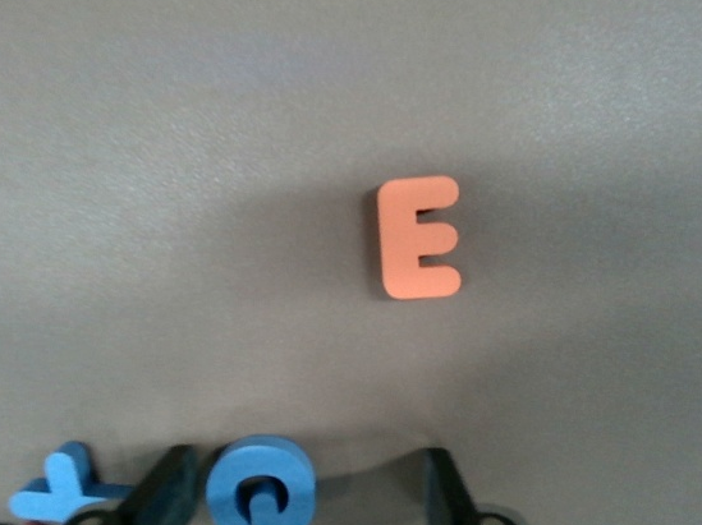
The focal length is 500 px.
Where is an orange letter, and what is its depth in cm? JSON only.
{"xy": [418, 236], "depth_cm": 13.0}
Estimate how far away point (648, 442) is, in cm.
14.8
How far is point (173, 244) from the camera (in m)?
0.14
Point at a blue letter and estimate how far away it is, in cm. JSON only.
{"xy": [260, 489], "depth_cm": 14.4}
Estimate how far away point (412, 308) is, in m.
0.14
